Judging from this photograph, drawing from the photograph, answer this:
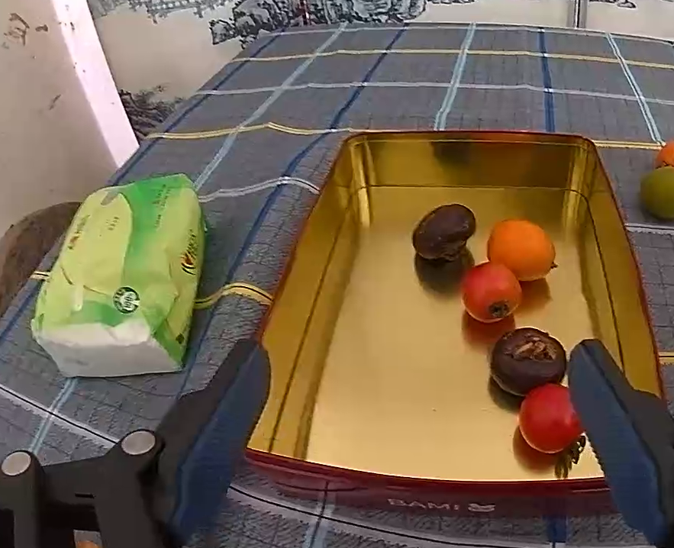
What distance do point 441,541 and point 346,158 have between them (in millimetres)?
246

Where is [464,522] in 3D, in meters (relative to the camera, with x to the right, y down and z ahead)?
(0.051, 0.112, 0.184)

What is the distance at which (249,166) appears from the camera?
40.4cm

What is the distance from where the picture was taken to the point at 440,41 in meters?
0.580

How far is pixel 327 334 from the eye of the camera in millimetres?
272

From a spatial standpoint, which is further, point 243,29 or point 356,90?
point 243,29

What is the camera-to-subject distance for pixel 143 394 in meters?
0.265

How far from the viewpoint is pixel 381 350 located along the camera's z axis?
25.9 cm

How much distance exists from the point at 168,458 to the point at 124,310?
0.208m

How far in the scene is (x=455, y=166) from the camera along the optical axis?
1.079ft

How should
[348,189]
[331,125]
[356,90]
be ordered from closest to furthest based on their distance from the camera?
[348,189] → [331,125] → [356,90]

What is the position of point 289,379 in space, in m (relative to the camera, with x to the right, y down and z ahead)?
(-0.026, 0.057, 0.249)

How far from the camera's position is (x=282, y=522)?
0.200 metres

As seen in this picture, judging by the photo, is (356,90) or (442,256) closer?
(442,256)

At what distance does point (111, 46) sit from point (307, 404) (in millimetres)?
982

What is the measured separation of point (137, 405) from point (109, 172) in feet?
3.269

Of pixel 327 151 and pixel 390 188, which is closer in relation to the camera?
pixel 390 188

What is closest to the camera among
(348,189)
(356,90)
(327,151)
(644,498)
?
(644,498)

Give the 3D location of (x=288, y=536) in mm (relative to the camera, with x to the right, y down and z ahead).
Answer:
(-27, 122, 194)

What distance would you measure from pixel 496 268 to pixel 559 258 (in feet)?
0.215

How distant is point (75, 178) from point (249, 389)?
1.091 m

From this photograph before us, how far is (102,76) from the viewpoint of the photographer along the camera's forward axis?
932 mm

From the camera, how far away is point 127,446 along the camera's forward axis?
0.076 metres
